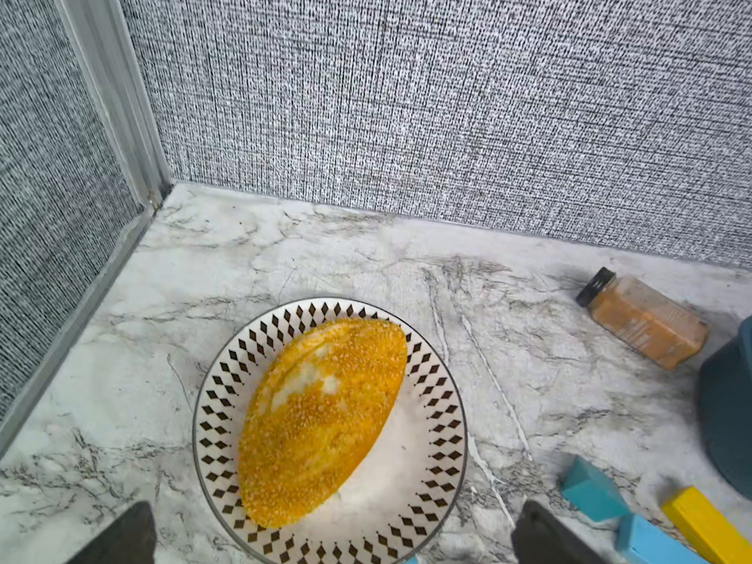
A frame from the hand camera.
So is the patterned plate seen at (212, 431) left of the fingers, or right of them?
left
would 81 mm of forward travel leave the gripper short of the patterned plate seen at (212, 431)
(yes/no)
yes
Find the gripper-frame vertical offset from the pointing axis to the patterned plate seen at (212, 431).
down: 107 mm
